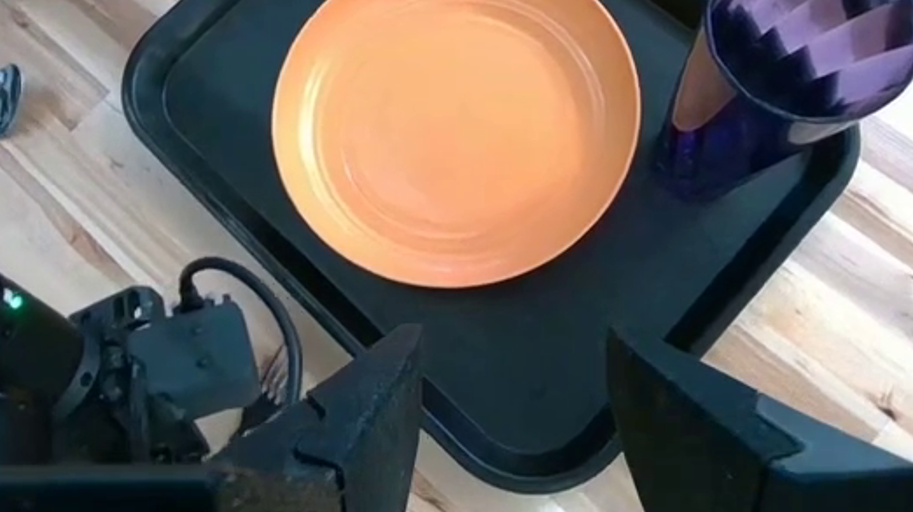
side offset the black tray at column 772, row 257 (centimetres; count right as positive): 18.6
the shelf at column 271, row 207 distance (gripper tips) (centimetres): Not visible
